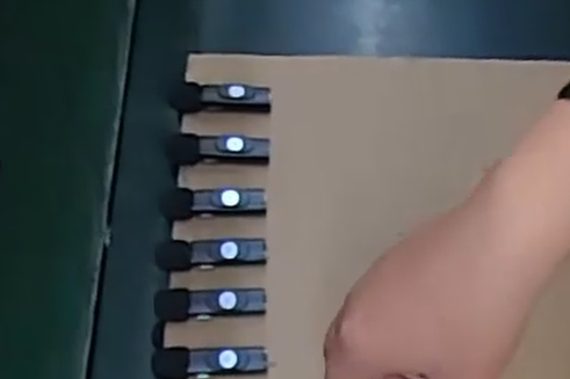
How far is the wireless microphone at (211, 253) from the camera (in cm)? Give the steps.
Edges: (156, 256), (267, 254)
True size across the line of sight ≈ 6.7 cm
Size in the image = sqrt((267 - 156)^2 + (256 - 254)^2) = 111 px
Focal length ≈ 910 px
Distance from the camera = focal length * true size / size in the image = 910 * 6.7 / 111 = 54.9 cm
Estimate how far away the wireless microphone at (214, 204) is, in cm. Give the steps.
Edges: (161, 205), (266, 199)
True size across the line of sight ≈ 6.4 cm
Size in the image = sqrt((266 - 161)^2 + (205 - 199)^2) = 105 px
Distance from the camera = focal length * true size / size in the image = 910 * 6.4 / 105 = 55.5 cm
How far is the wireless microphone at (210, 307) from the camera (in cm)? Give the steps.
Edges: (154, 305), (266, 305)
True size across the line of sight ≈ 6.6 cm
Size in the image = 266 - 154 = 112 px
Distance from the camera = focal length * true size / size in the image = 910 * 6.6 / 112 = 53.6 cm
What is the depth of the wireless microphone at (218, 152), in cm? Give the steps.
Edges: (167, 150), (270, 150)
True size across the line of sight ≈ 6.5 cm
Size in the image = 270 - 167 = 103 px
Distance from the camera = focal length * true size / size in the image = 910 * 6.5 / 103 = 57.4 cm
